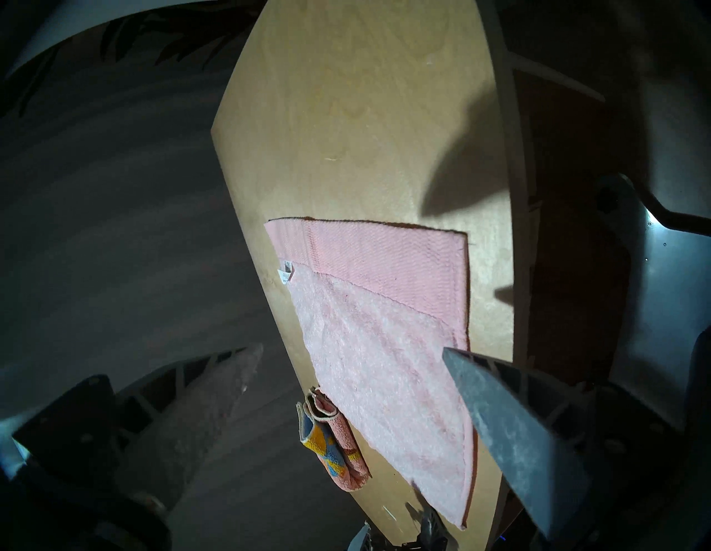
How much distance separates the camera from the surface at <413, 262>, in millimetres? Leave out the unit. 169
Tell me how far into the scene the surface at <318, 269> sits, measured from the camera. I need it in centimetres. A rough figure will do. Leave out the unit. 30
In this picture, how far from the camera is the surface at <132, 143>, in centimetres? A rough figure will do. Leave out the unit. 81
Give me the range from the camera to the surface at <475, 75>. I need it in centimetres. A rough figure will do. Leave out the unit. 10
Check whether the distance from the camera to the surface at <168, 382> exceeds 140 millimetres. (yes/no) No.
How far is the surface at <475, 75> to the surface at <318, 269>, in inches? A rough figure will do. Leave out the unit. 9
